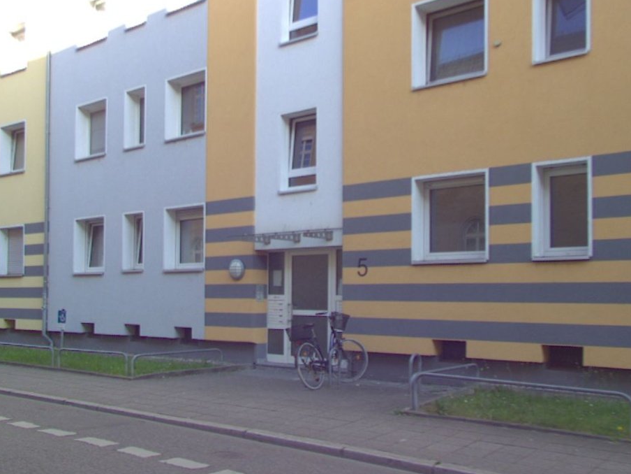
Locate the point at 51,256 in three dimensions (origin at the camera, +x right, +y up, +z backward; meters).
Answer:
(-6.79, -0.48, -17.36)

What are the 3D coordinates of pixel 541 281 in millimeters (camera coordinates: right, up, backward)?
(3171, -624, -10157)

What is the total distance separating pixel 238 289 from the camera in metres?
13.5

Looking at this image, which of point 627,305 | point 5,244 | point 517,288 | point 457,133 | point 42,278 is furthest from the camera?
point 5,244

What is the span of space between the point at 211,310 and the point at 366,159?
173 inches

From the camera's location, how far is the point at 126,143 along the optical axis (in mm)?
15955

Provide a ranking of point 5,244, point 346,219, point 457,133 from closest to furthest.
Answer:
point 457,133, point 346,219, point 5,244

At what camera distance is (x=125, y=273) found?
612 inches

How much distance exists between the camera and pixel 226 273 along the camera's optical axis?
13.7m

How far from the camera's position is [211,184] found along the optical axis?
1411cm

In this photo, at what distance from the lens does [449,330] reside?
10.9 metres

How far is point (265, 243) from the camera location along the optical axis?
13225 mm

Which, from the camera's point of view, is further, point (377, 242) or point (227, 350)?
point (227, 350)

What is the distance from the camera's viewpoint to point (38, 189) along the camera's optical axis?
58.7 feet

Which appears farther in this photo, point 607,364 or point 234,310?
point 234,310

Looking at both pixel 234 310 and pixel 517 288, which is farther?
pixel 234 310

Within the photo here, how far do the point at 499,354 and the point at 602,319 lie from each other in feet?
4.87

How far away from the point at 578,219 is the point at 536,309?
1.37 metres

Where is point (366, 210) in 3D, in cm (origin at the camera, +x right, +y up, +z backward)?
(83, 42, -1194)

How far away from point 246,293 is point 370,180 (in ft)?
11.0

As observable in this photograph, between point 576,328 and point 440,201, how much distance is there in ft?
9.70

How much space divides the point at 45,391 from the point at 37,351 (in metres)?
5.02

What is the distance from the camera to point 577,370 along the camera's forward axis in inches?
392
